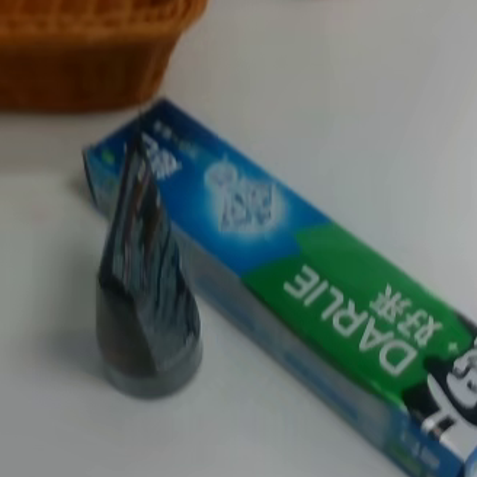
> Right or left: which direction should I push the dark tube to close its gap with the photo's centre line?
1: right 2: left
1: right
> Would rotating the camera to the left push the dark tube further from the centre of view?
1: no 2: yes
1: no
